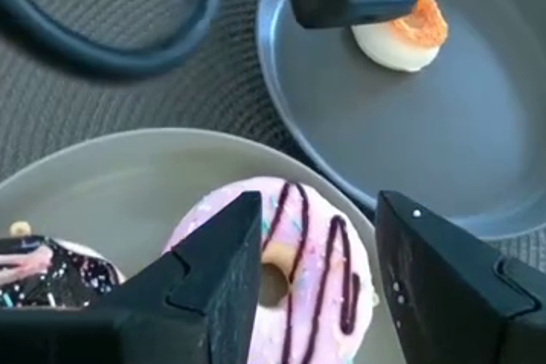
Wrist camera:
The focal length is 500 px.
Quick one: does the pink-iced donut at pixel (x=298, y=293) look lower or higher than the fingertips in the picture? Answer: In the picture, the pink-iced donut at pixel (x=298, y=293) appears lower than the fingertips.
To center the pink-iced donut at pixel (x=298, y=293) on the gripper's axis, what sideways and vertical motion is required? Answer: Go 0.3 cm right and 6.7 cm down.
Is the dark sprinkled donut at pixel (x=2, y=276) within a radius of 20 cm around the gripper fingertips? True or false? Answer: true
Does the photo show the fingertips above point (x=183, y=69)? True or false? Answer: False.
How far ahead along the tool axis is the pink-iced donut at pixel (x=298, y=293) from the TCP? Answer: About 5.8 cm along the axis.
